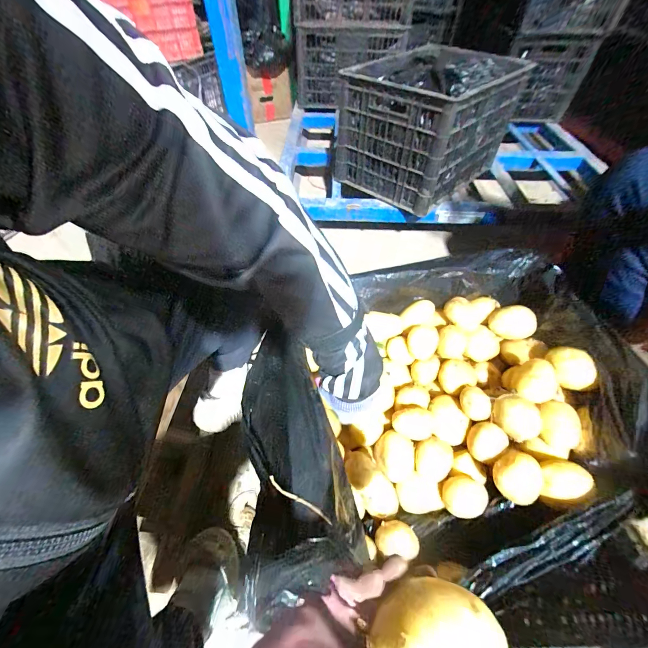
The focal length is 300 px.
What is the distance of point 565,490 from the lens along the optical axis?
15.97 inches

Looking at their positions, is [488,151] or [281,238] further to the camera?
[488,151]

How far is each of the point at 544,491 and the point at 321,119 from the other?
167.1cm

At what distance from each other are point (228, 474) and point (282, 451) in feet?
0.89

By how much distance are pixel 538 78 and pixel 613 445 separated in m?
1.30

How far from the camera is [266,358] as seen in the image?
0.49m

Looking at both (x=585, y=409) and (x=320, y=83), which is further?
(x=320, y=83)

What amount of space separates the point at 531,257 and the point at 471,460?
34.7 centimetres

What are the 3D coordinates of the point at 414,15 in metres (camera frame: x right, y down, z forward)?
(0.452, -1.536, 1.519)

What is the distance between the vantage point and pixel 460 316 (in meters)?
0.55

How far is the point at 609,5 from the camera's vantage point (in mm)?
851

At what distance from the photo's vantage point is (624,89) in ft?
3.52

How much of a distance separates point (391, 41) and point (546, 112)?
0.68 meters

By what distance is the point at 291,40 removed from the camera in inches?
54.94

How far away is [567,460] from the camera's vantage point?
0.43 meters

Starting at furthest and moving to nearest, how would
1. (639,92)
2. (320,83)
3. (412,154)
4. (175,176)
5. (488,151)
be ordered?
(320,83)
(639,92)
(488,151)
(412,154)
(175,176)

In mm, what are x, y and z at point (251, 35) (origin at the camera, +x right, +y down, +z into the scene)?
(-335, -1329, 1405)

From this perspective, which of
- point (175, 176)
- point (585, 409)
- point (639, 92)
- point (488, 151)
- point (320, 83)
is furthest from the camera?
point (320, 83)

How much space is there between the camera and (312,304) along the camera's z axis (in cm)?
27.9

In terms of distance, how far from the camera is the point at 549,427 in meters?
0.44

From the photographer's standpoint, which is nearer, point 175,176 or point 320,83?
point 175,176

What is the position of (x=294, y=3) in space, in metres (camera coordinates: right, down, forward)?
(-0.122, -1.317, 1.253)

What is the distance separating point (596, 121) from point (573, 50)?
36.7 cm
